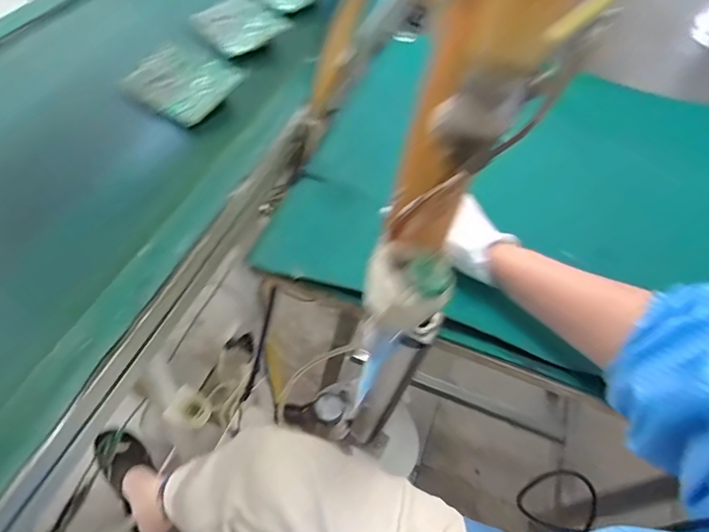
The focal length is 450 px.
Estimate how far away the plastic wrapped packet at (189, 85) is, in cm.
57.0
